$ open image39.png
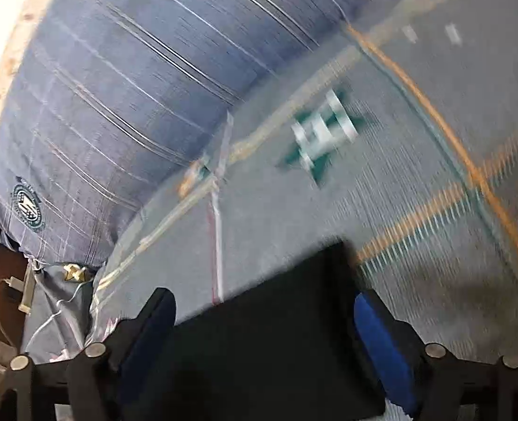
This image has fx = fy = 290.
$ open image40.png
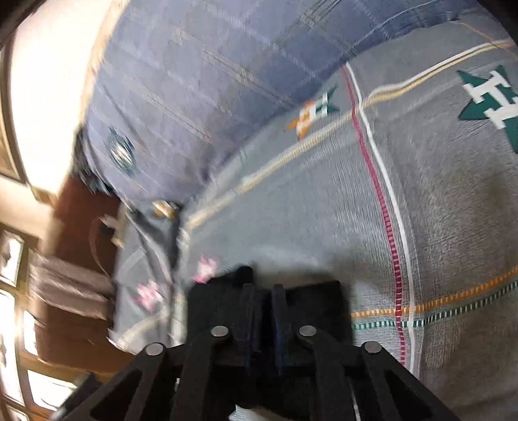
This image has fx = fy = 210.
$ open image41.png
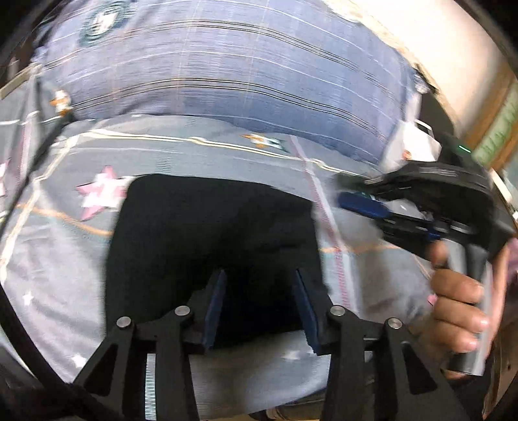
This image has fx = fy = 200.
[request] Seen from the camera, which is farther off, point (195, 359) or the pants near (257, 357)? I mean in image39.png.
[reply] point (195, 359)
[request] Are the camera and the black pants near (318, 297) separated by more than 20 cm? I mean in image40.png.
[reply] nope
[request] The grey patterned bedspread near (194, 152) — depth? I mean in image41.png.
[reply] ~29.5 cm
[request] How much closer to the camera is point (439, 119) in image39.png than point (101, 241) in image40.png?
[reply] 47.8 cm
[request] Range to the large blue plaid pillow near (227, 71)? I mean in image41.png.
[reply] ~34.4 cm
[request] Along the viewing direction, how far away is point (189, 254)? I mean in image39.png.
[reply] ~33.6 cm
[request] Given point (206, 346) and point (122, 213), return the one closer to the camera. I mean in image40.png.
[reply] point (206, 346)
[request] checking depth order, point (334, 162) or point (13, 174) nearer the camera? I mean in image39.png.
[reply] point (334, 162)
